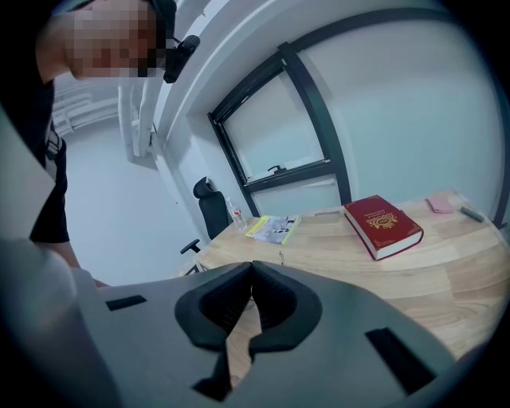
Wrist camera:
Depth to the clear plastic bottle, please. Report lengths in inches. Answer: 29.1 inches
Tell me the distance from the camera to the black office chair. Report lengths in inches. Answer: 44.8 inches
